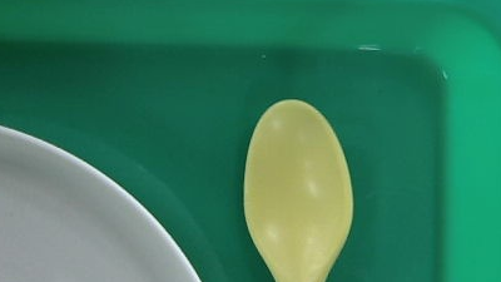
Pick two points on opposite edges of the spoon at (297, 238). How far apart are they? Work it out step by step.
True size ≈ 2.9 cm
Edge pixels: (252, 238), (346, 238)
Size in the image = 346 - 252 = 94 px
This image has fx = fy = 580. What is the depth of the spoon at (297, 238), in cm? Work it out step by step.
Depth = focal length · true size / size in the image = 580 · 2.9 / 94 = 17.9 cm
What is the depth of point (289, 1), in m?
0.16
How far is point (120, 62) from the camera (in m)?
0.19
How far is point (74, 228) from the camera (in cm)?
17.7
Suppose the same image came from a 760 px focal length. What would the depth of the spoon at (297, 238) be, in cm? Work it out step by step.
Depth = focal length · true size / size in the image = 760 · 2.9 / 94 = 23.4 cm
